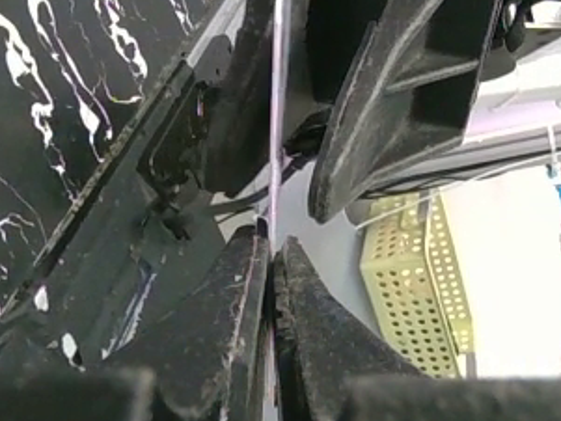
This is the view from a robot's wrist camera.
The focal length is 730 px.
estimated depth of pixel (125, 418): 3.7 centimetres.
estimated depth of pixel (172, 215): 48.4 centimetres.
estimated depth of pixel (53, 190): 38.4 centimetres.
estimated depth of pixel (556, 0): 33.7 centimetres.
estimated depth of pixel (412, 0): 16.9 centimetres.
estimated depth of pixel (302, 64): 20.0 centimetres.
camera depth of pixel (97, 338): 40.1 centimetres.
